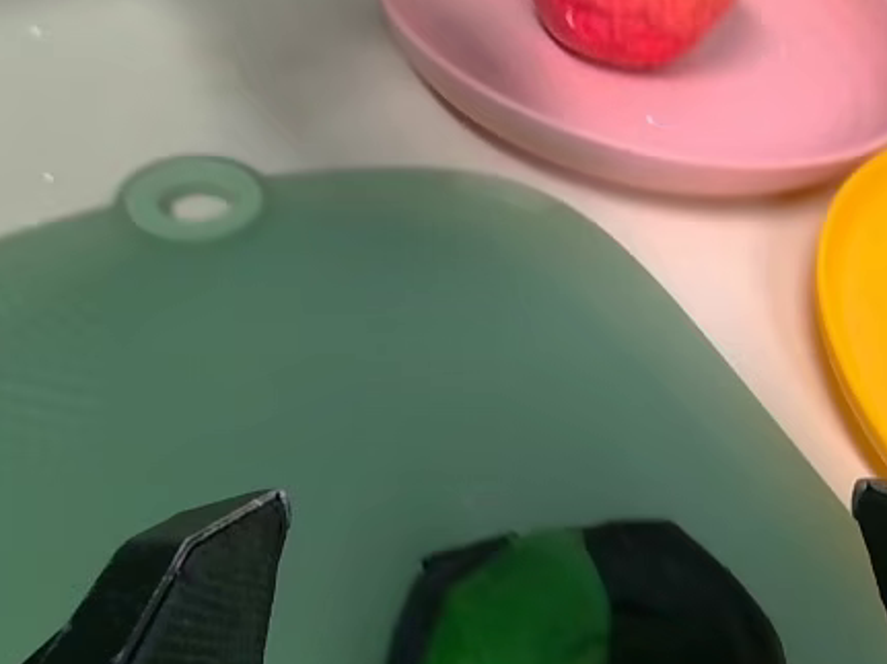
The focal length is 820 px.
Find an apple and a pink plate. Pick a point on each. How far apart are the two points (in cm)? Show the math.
Apple: pixel (624, 11), depth ≈ 25.9 cm
Pink plate: pixel (807, 81), depth ≈ 28.4 cm
Difference in the image plane ≈ 7.0 cm
Depth difference = 28.4 − 25.9 = 2.5 cm
Straight-line distance = √(difference in the image plane² + depth difference²) = √(7.0² + 2.5²) = 7.4 cm
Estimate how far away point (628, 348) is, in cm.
20.8
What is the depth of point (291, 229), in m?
0.215
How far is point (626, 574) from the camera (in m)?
0.116
